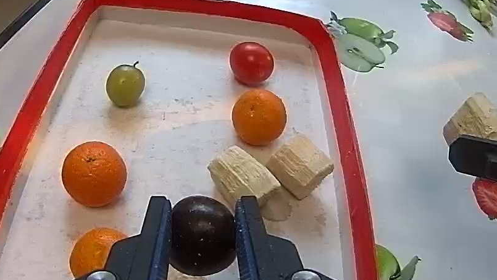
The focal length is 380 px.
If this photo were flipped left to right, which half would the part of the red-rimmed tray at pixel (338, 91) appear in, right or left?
left
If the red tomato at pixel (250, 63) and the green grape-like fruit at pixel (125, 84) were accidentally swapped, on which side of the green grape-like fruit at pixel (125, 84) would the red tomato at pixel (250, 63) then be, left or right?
left
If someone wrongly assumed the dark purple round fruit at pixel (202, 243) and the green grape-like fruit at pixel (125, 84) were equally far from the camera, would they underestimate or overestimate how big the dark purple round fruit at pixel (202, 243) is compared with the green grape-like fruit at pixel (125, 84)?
overestimate
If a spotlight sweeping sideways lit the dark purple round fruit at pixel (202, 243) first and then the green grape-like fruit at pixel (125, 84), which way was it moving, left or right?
left
